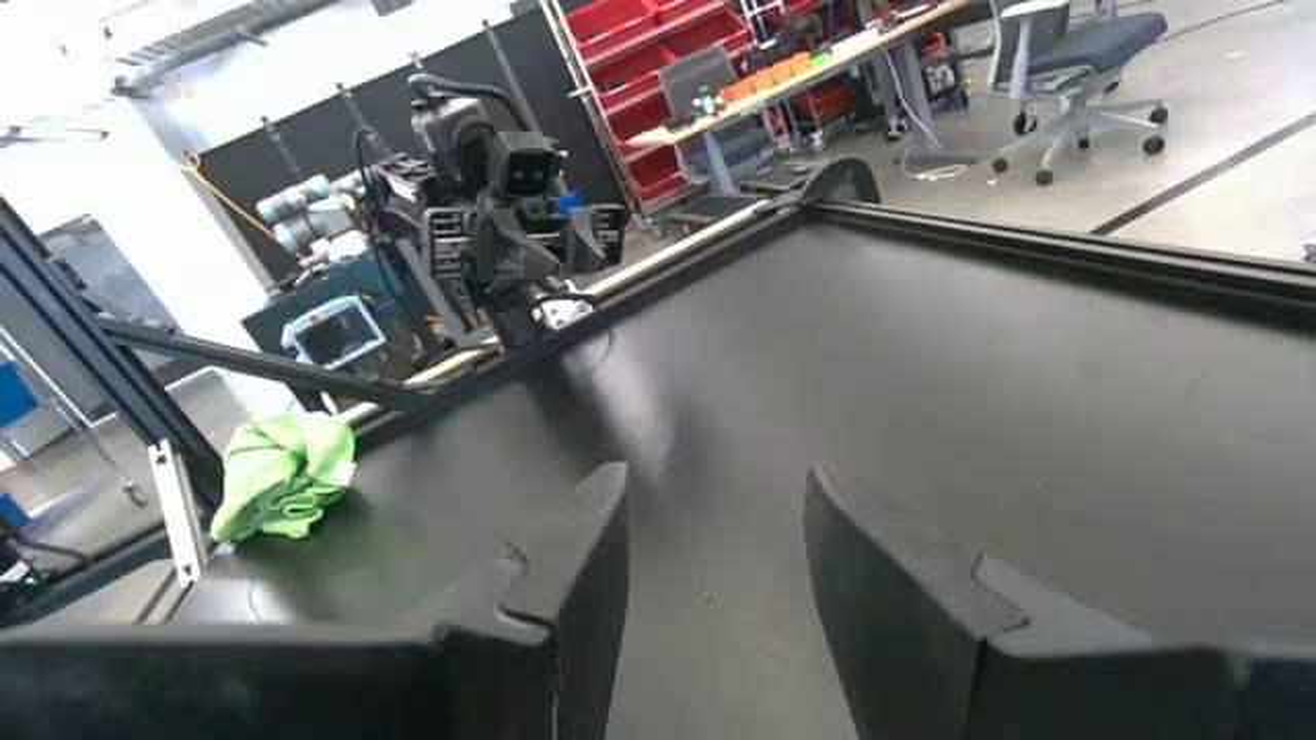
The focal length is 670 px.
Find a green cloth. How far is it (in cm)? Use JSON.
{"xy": [290, 465], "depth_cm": 61.4}
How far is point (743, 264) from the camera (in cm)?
78.2
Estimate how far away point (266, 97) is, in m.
3.72
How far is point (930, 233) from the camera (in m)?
0.60
